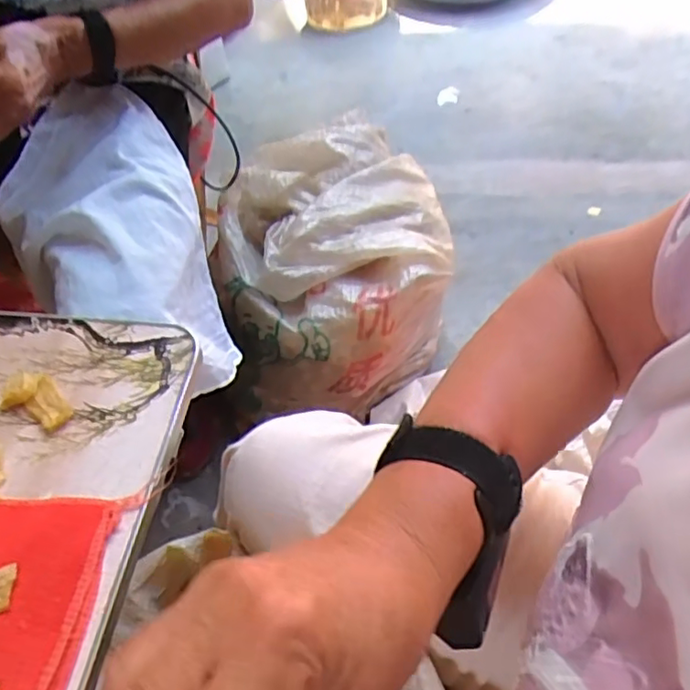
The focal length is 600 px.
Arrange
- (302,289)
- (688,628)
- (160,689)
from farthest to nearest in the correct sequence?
(302,289), (688,628), (160,689)

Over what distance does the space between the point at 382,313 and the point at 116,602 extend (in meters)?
0.47

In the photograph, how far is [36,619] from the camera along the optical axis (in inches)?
12.79

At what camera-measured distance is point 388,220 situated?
0.80 metres

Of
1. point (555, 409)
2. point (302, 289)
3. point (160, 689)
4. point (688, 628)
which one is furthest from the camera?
point (302, 289)

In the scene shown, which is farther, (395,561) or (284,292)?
(284,292)

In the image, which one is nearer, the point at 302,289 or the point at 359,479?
the point at 359,479

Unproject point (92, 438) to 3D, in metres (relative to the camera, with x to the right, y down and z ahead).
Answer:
(-0.168, 0.063, 0.399)

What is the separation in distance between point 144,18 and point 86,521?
0.50 m

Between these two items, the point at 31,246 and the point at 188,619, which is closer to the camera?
the point at 188,619

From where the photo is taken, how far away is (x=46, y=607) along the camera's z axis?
1.079ft

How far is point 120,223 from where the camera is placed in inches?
21.84

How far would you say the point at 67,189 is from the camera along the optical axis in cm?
61.4

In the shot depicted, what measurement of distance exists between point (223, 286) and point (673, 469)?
642mm

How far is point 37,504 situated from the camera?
14.50 inches

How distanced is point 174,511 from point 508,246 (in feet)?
2.62

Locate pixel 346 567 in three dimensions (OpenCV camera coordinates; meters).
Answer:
(0.000, 0.076, 0.205)

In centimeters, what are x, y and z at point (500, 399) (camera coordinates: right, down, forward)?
(7.2, 2.5, 27.7)

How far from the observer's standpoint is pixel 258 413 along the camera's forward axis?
869 millimetres

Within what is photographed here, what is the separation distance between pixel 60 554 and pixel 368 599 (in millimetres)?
234

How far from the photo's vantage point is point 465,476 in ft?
0.82

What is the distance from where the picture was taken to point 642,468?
0.24 meters

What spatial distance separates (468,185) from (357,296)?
751 mm
